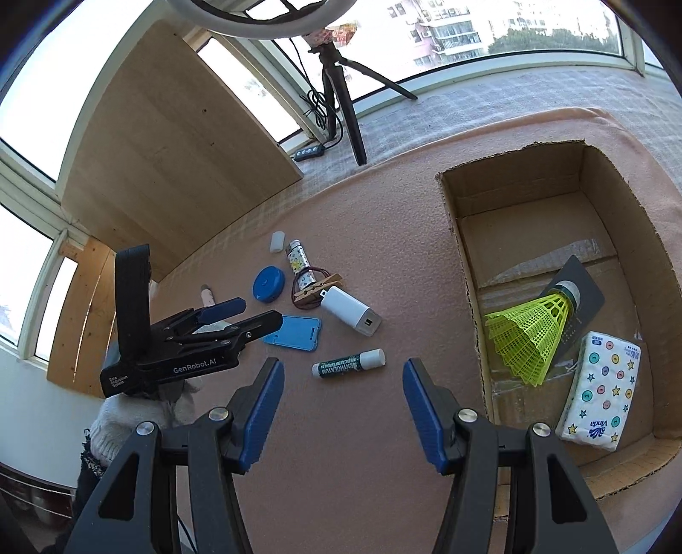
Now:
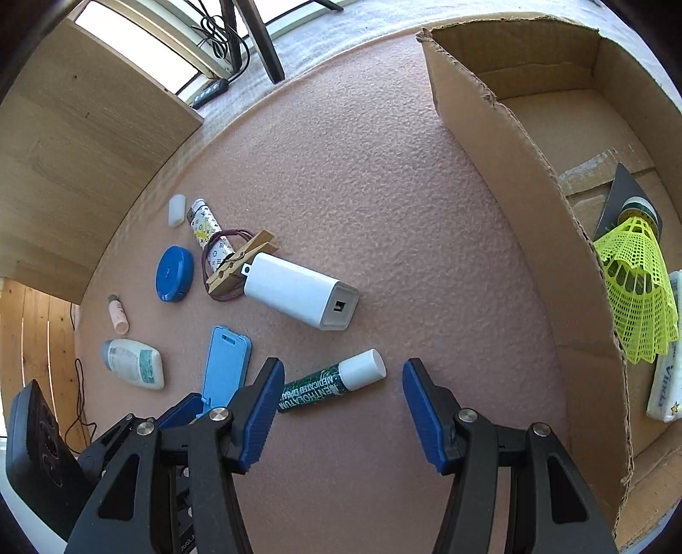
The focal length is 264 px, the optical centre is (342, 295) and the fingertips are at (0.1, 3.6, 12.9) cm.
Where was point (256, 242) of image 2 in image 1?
[331, 279]
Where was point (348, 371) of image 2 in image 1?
[364, 357]
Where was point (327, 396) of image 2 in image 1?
[349, 370]
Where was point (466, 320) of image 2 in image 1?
[434, 343]
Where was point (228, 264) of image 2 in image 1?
[311, 288]
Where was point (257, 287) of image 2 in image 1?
[327, 305]
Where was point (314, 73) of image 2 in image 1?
[386, 166]
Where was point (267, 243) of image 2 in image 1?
[337, 281]
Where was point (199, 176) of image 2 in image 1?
[297, 222]
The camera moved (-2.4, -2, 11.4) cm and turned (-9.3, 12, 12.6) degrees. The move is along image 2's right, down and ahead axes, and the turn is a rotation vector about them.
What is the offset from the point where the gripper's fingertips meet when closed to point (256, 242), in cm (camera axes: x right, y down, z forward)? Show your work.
Match in image 1: (331, 279)
Lens distortion: small
Corrected for the turn = (331, 279) rotated by (9.3, -12, -12.6) degrees = (265, 243)
Parallax in x = 265 - 256 = 9 px, too small to triangulate
Depth: about 15.9 cm
Right of the camera: about -5.4 cm
Down from the camera: about -3.3 cm
From the fingertips = (right, down, depth) - fingertips = (-5.4, -3.3, 15.9) - (0.1, 3.6, 12.9) = (-5.5, -6.9, 3.0) cm
Is that point where the fingertips would close? no
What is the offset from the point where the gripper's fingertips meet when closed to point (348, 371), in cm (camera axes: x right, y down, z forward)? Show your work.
Match in image 1: (364, 357)
Lens distortion: small
Corrected for the turn = (364, 357) rotated by (9.3, -12, -12.6) degrees = (317, 313)
Parallax in y = 313 - 371 = -58 px
Pixels from centre = 313 - 295 = 18 px
Depth = (focal length * move down - pixels from centre * move ahead) / parallax = (264 * (-2) - 18 * 11.4) / (-58) = (-528 - 205.2) / (-58) = -733.2 / (-58) = 12.6 cm
Right of the camera: about 0.3 cm
Down from the camera: about 3.8 cm
From the fingertips = (right, down, depth) - fingertips = (0.3, 3.8, 12.6) - (0.1, 3.6, 12.9) = (0.2, 0.2, -0.3) cm
Is that point where the fingertips would close? yes
